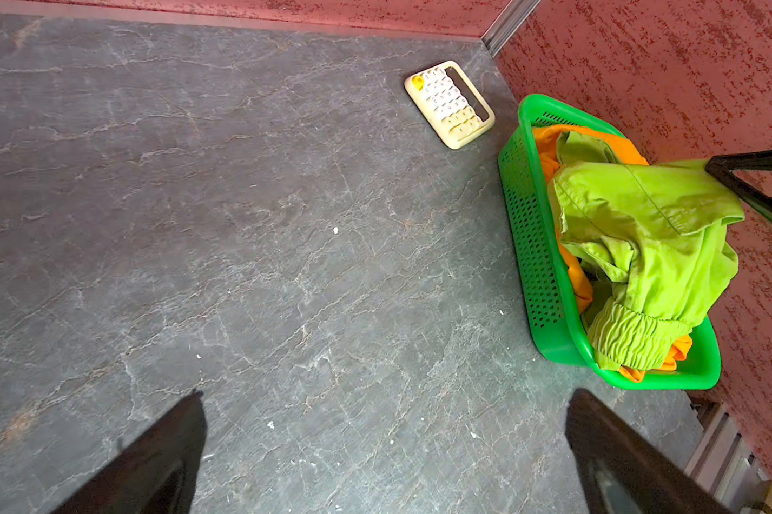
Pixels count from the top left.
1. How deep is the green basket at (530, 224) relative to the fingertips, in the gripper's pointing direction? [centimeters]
35.4 cm
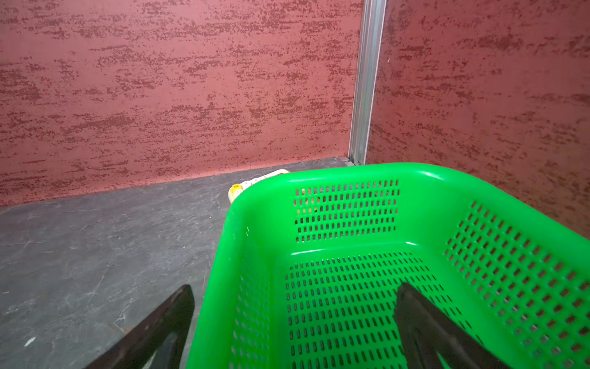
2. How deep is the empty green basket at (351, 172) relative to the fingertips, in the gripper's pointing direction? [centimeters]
15.0 cm
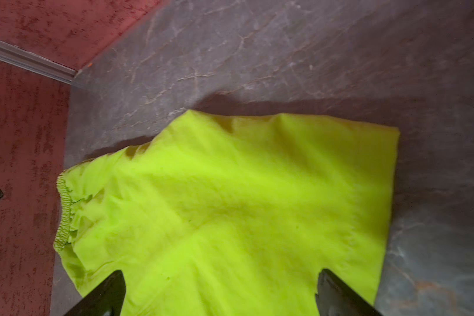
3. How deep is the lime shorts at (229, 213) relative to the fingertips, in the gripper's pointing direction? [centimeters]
9.2 cm
